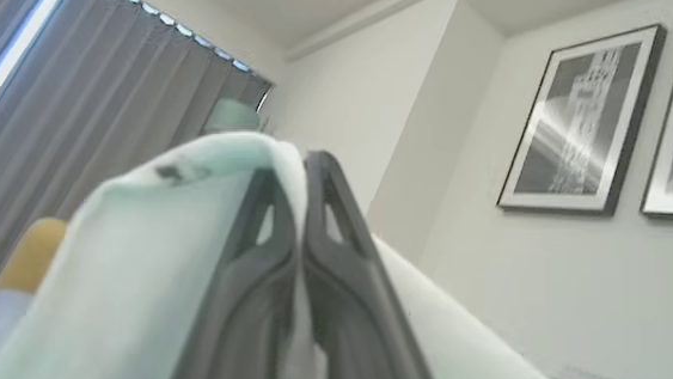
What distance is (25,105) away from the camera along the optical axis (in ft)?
10.547

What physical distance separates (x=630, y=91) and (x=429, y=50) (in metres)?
0.785

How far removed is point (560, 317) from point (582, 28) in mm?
1046

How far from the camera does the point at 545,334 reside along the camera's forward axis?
1615 millimetres

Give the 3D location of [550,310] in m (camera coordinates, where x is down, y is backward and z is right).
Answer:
(0.317, -1.637, 0.566)

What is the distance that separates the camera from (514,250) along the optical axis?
1839 mm

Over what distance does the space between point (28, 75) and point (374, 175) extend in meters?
2.273

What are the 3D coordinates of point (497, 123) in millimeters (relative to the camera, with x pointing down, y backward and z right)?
(-247, -2197, 595)

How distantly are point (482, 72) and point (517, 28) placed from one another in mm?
227

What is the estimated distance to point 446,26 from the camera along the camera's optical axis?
2271mm

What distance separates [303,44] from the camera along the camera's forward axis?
365.4cm

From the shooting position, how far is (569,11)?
2122 millimetres

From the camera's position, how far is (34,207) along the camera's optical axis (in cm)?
323.8

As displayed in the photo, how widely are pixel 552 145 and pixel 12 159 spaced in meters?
2.843

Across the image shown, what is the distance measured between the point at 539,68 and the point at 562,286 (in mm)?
873

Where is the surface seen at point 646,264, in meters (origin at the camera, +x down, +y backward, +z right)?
(0.177, -1.476, 0.741)

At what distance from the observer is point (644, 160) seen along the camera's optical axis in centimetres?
161.1

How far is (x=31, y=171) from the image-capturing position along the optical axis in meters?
3.243
